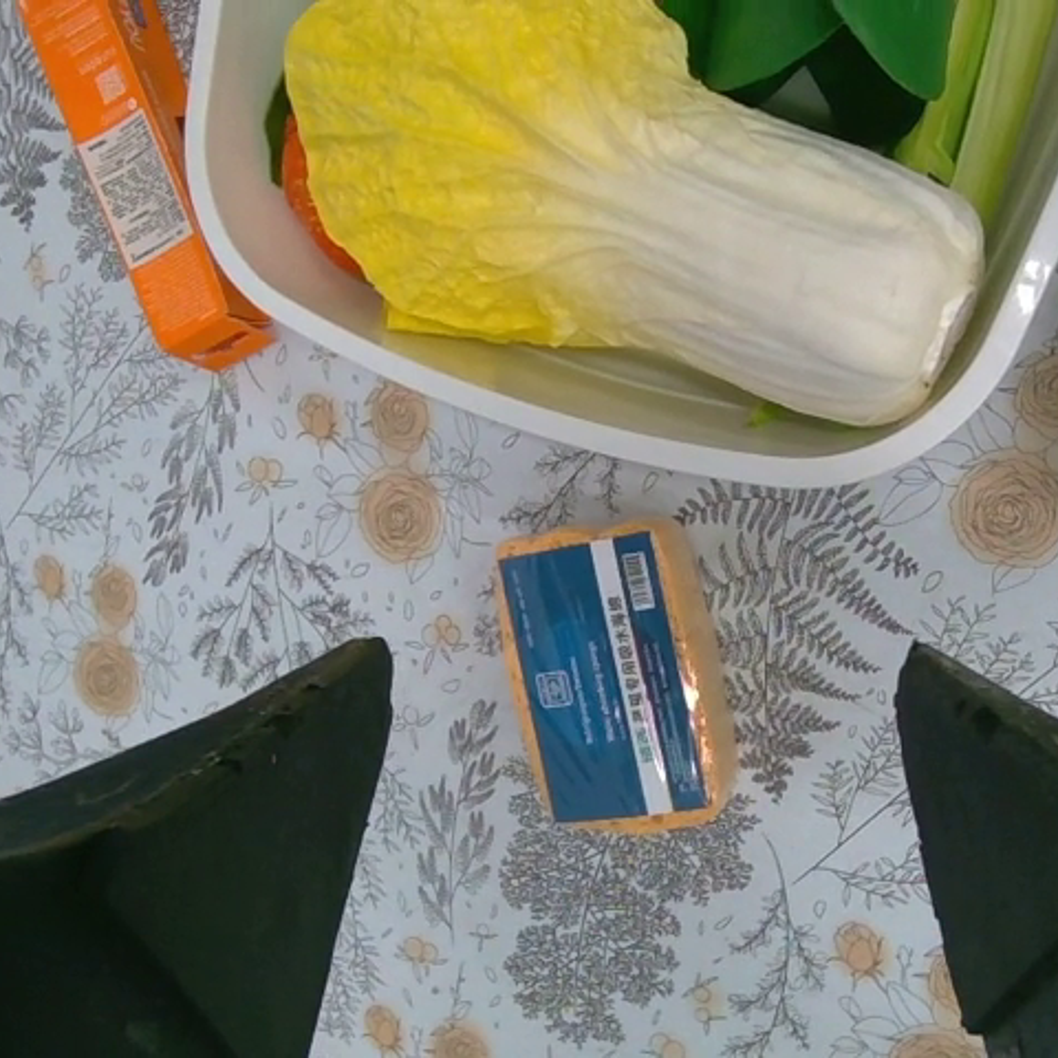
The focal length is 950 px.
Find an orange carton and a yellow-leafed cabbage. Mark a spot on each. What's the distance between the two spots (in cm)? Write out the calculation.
Orange carton: at (104, 42), depth ≈ 37.2 cm
Yellow-leafed cabbage: at (565, 203), depth ≈ 26.6 cm
Gap in the image plane ≈ 21.9 cm
Depth gap = 37.2 − 26.6 = 10.6 cm
Total distance = √(gap in the image plane² + depth gap²) = √(21.9² + 10.6²) = 24.3 cm
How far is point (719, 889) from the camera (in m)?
0.371
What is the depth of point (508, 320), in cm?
29.6
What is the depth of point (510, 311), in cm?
29.3
